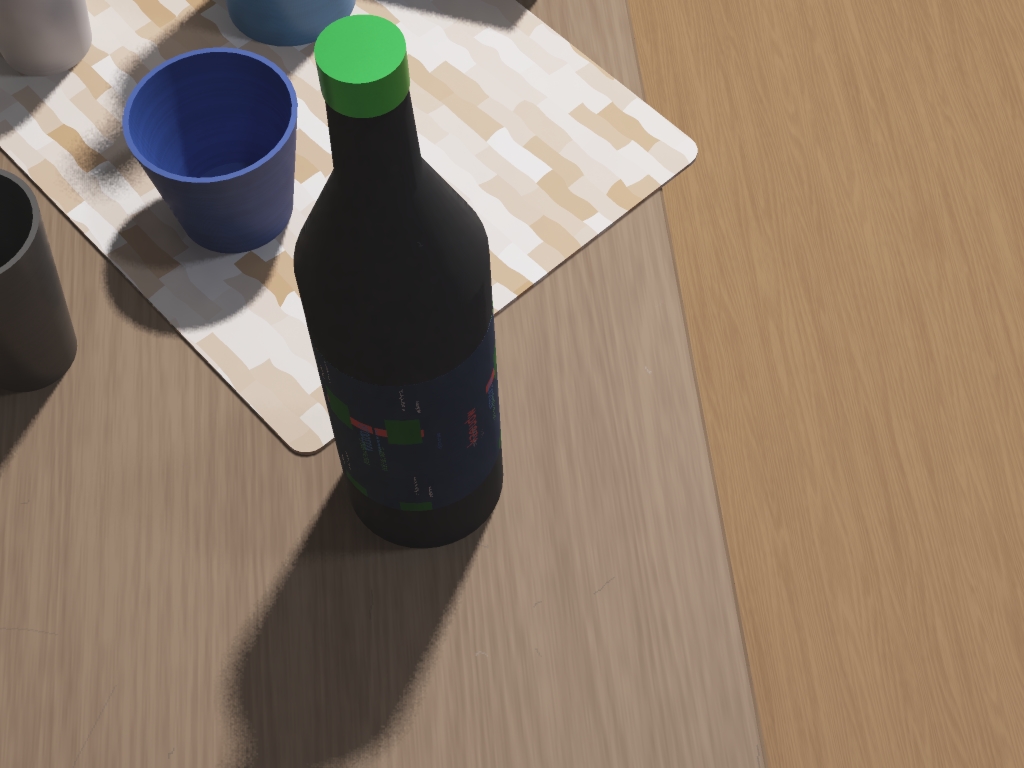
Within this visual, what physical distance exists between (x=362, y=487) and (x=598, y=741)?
154 millimetres

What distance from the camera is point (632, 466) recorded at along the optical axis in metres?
0.781

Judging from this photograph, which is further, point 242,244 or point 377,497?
point 242,244

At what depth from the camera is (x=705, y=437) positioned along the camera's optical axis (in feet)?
2.589

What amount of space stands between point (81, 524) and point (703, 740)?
1.022 ft

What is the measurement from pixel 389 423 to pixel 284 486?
0.140 meters

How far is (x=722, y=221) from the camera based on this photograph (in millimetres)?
1763

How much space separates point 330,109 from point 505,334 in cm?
29.9

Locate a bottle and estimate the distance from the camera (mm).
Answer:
(398,305), 594 mm

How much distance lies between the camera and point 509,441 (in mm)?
790

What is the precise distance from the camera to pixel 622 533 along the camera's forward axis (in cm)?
76.3

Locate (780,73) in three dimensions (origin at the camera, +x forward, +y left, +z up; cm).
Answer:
(187.1, -31.3, 36.1)

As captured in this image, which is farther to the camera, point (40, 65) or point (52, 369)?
point (40, 65)

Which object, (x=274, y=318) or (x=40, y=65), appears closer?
(x=274, y=318)

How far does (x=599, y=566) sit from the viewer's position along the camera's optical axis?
2.475 feet

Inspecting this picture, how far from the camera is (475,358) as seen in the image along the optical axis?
645mm

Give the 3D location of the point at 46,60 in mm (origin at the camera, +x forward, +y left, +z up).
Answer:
(904, 262, 182)

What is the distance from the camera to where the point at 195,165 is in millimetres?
864
